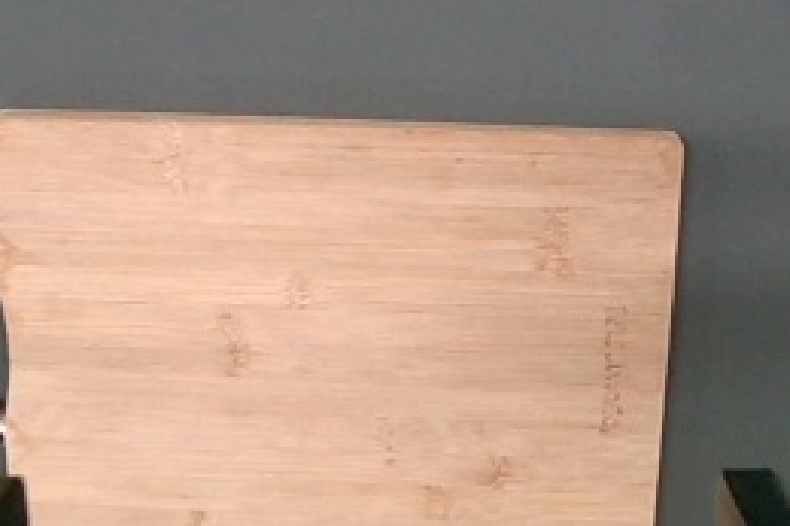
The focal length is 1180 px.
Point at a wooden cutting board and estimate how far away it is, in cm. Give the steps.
Pixel: (317, 348)
Edge pixels: (6, 336), (665, 358)
Apparent size = √((665 - 6)² + (358 - 336)²) = 659 px
True size ≈ 32.5 cm
Depth = focal length · true size / apparent size = 1180 · 32.5 / 659 = 58.2 cm
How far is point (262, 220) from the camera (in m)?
0.56
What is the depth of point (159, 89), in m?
0.56
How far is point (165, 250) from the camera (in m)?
0.57
